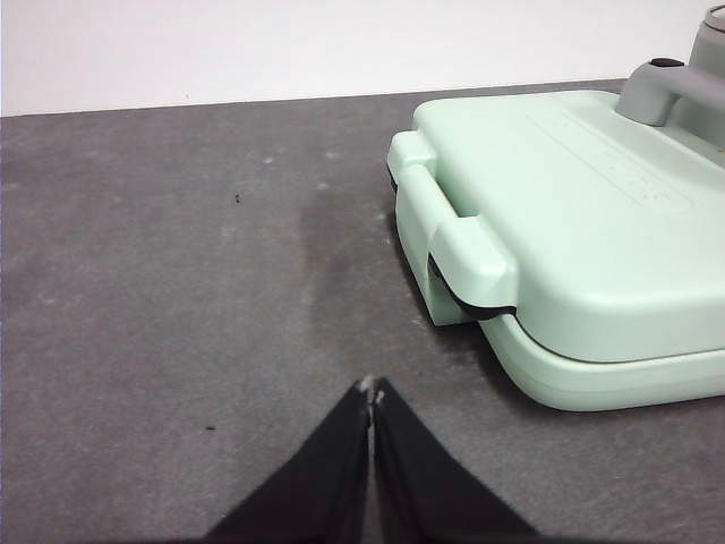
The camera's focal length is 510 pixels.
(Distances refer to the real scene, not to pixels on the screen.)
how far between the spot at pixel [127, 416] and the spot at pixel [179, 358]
around 4.2 cm

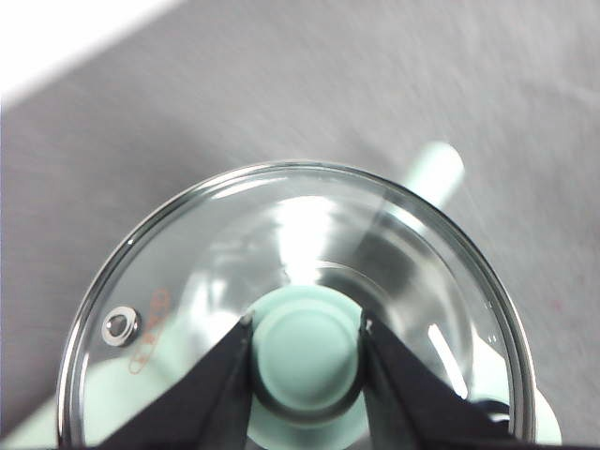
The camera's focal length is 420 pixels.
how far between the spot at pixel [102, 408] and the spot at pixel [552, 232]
around 41.3 cm

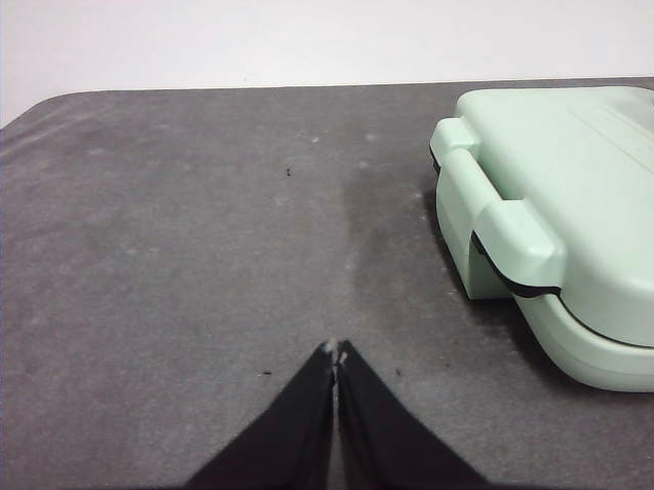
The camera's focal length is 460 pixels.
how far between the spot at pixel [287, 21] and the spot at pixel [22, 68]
around 36.7 cm

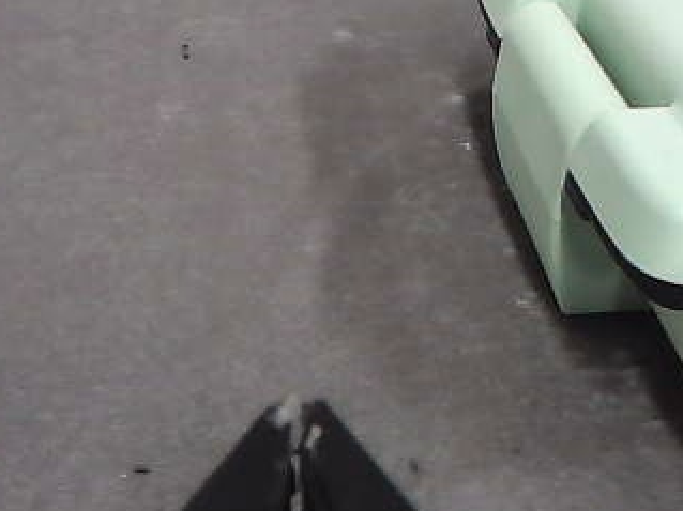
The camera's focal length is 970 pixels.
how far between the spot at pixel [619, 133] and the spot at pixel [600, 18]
around 7.2 cm

